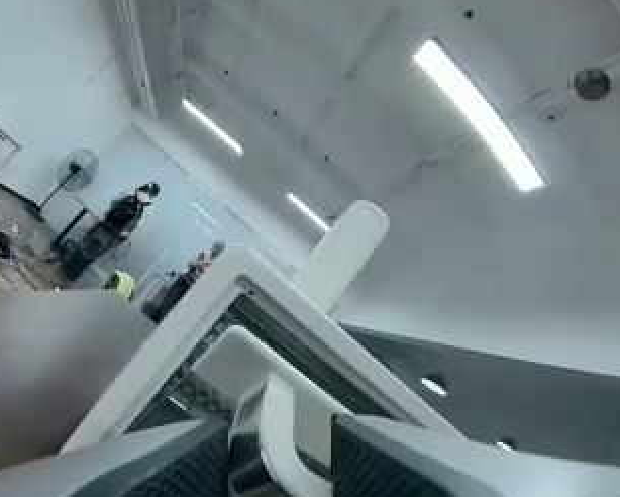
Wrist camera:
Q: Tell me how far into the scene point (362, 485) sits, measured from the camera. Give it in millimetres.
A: 75 mm
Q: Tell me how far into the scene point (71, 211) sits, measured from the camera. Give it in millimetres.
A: 3768 mm
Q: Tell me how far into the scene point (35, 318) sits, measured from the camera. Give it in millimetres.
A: 363 mm
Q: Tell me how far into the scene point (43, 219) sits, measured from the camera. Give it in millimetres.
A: 3565 mm
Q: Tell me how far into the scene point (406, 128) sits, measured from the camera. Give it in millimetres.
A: 3221 mm
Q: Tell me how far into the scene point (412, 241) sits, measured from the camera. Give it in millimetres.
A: 4652 mm
